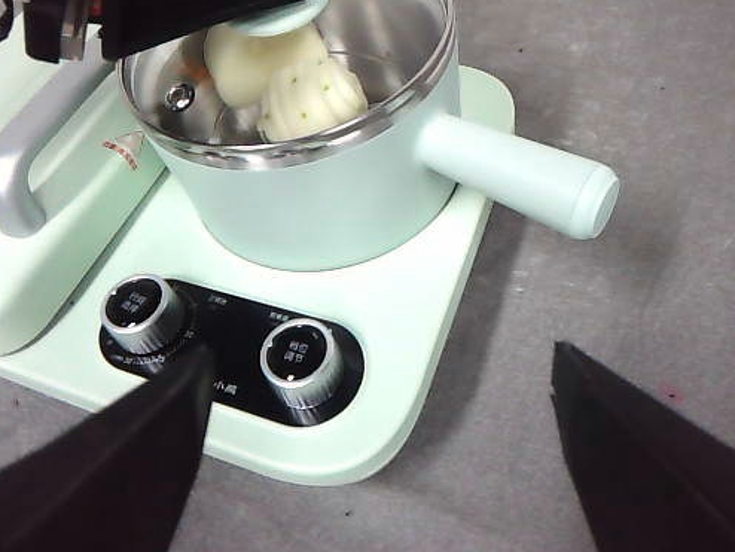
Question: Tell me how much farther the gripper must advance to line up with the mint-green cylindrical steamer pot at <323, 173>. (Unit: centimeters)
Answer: It's 16.4cm.

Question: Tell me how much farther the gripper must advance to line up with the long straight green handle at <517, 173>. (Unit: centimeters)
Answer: It's 15.9cm.

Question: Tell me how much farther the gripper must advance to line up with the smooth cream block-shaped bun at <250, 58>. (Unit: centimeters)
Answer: It's 24.7cm.

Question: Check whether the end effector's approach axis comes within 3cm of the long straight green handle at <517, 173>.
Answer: nope

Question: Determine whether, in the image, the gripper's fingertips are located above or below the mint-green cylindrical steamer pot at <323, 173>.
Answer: The gripper's fingertips appear below the mint-green cylindrical steamer pot at <323, 173> in the image.

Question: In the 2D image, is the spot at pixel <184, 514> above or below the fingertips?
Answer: The spot at pixel <184, 514> appears below the fingertips in the 2D image.

